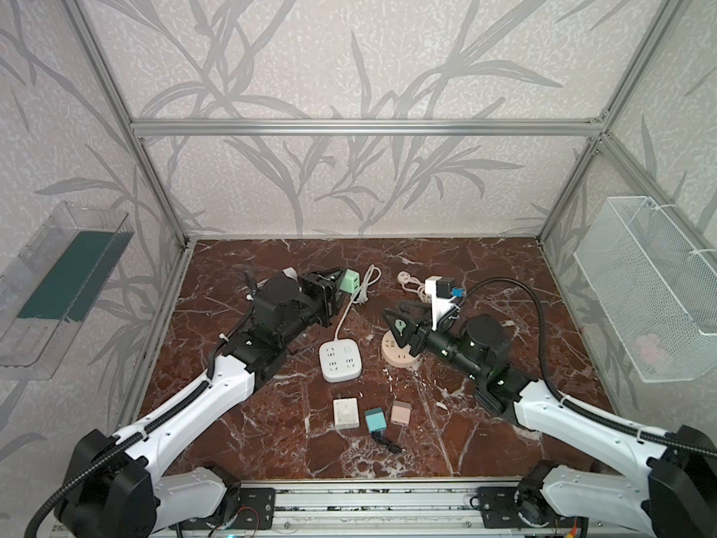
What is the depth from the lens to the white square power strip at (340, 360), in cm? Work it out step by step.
Edges: (337, 339), (344, 380)
Actual size ~ 10.3 cm
Size in pixels = sqrt((344 - 337)**2 + (380 - 339)**2) = 42 px
Focal length ~ 380 px
Distance from the camera = focal length * actual size / size in pixels = 380 * 10.3 / 42 = 93.2 cm
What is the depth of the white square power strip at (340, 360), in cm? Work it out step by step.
Edges: (320, 363), (360, 356)
Actual size ~ 10.1 cm
Size in pixels = sqrt((360 - 320)**2 + (363 - 356)**2) = 41 px
Distance from the camera = focal length * actual size / size in pixels = 380 * 10.1 / 41 = 93.6 cm
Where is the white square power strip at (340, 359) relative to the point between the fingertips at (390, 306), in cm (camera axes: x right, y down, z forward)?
-10.2, 14.8, 18.1
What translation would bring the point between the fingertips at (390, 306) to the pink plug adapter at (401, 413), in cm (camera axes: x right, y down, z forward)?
3.6, 25.4, 10.9
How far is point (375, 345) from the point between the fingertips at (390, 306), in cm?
27.0
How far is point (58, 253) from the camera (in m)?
0.75
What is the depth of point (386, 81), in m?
0.91
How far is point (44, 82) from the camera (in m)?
0.72
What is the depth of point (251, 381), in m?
0.55
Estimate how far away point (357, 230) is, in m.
1.27
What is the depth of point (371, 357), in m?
0.97
